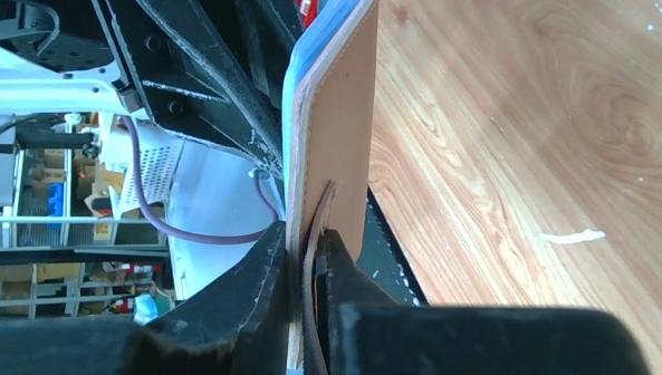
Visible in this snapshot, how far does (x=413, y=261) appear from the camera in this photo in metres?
0.341

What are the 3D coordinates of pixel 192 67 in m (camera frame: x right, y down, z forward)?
(-0.055, -0.048, 0.189)

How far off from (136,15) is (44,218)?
162.50 inches

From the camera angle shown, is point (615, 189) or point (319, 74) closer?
point (319, 74)

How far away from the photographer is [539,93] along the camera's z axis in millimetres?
258

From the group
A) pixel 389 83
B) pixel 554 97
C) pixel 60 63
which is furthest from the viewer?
pixel 389 83

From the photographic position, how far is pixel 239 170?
2.145 ft

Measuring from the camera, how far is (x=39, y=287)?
431.4 centimetres

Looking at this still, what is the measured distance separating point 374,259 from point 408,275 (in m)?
0.040

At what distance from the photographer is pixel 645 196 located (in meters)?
0.210

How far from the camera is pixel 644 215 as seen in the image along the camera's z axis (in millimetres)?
210

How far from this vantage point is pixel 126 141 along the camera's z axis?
866mm

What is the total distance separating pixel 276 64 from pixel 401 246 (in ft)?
0.658

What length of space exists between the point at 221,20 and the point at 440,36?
18.1cm

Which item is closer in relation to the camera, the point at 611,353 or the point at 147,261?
the point at 611,353

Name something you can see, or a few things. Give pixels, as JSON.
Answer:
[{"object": "card holder", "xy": [336, 123]}]

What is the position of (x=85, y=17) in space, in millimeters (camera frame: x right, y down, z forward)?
(-144, -100, 274)

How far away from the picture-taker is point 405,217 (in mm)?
350
